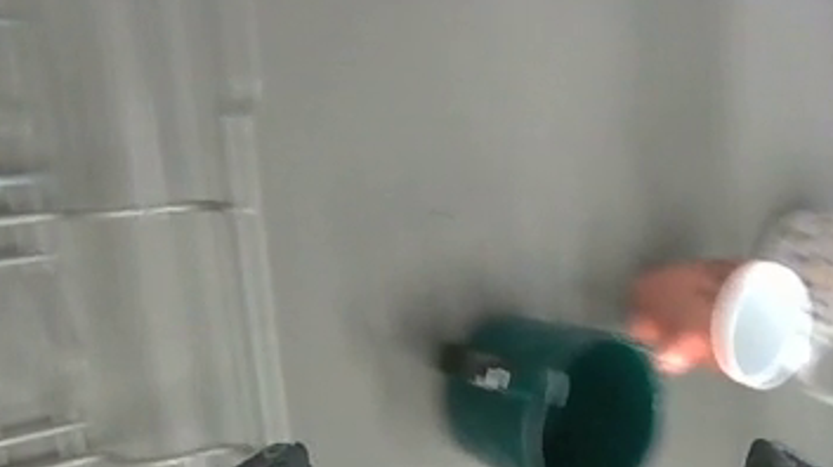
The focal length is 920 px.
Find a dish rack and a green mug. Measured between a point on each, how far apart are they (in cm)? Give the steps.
Dish rack: at (17, 343), depth: about 36.7 cm
Green mug: at (579, 404), depth: about 51.1 cm
Gap in the image plane: about 23.6 cm
Depth gap = 51.1 - 36.7 = 14.4 cm
Total distance = sqrt(gap in the image plane^2 + depth gap^2) = sqrt(23.6^2 + 14.4^2) = 27.6 cm
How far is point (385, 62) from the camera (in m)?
0.444
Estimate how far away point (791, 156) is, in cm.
63.8
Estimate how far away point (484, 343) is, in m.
0.482
